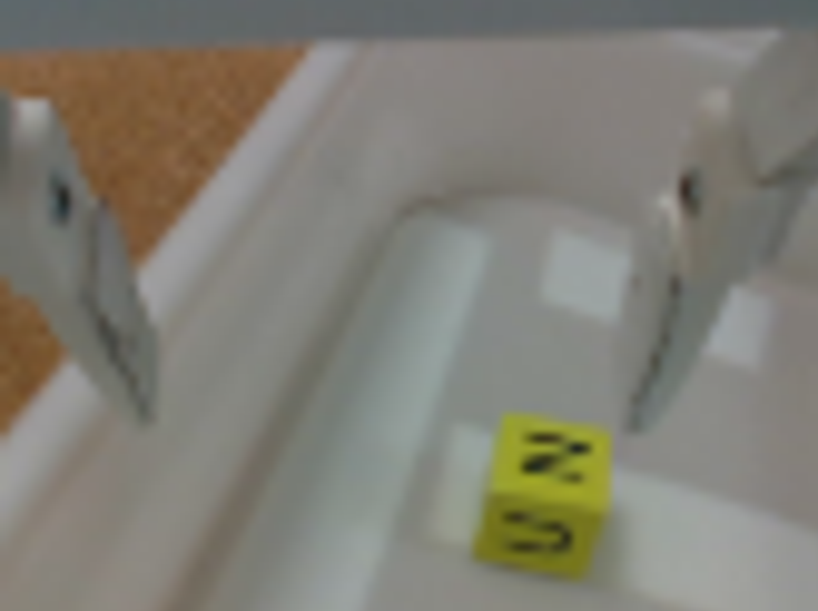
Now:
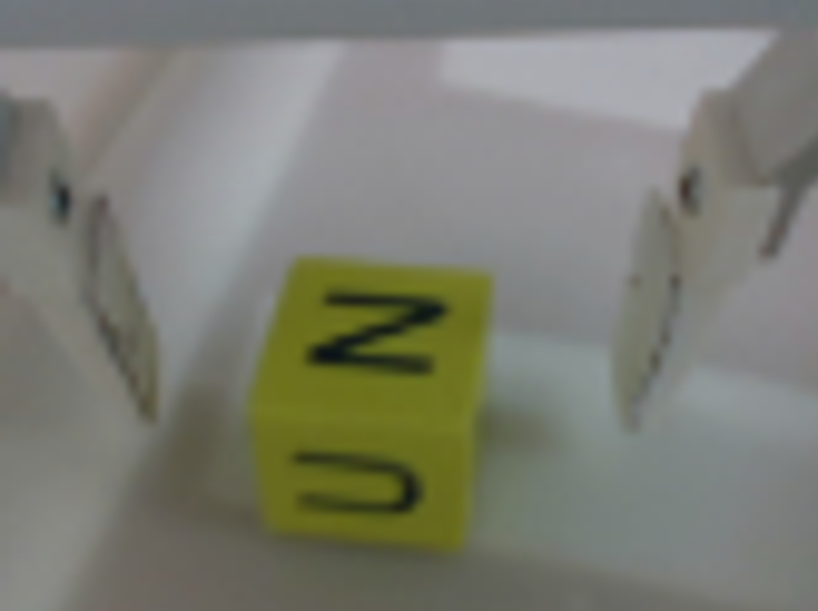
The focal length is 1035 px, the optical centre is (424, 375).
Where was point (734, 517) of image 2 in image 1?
[720, 577]
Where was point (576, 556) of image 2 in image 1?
[637, 589]
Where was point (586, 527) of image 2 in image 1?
[642, 574]
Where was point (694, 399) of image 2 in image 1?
[698, 511]
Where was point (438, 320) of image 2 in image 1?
[585, 453]
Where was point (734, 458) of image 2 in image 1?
[720, 545]
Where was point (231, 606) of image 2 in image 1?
[457, 595]
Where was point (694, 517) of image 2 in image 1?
[699, 575]
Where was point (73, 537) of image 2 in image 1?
[369, 550]
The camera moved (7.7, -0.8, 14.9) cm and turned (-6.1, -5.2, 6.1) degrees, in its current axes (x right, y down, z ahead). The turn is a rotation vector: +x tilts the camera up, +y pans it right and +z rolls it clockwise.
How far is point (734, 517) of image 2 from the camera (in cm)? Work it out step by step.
Match in image 1: (720, 577)
Lens distortion: small
With the camera's turn undone = (720, 577) rotated by (6.1, 5.2, -6.1) degrees = (834, 431)
Parallax in x = 834 − 734 = 100 px
Pixels from centre = 834 − 424 = 410 px
Depth = (focal length × move right − pixels from centre × move ahead) / parallax = (1035 × 7.7 − 410 × 14.9) / 100 = (7969.5 − 6109) / 100 = 1860.5 / 100 = 18.6 cm
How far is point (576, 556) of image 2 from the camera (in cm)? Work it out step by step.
Match in image 1: (637, 589)
Lens distortion: small
With the camera's turn undone = (637, 589) rotated by (6.1, 5.2, -6.1) degrees = (749, 451)
Parallax in x = 749 − 576 = 173 px
Pixels from centre = 749 − 424 = 325 px
Depth = (focal length × move right − pixels from centre × move ahead) / parallax = (1035 × 7.7 − 325 × 14.9) / 173 = (7969.5 − 4842.5) / 173 = 3127 / 173 = 18.1 cm
